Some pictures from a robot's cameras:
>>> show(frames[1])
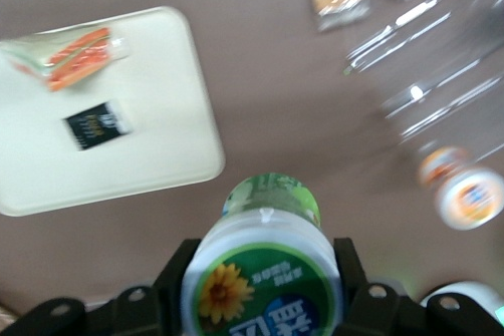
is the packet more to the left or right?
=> left
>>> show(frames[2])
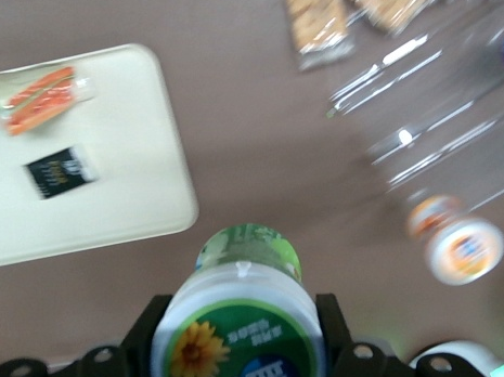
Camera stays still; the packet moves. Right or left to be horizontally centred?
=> right
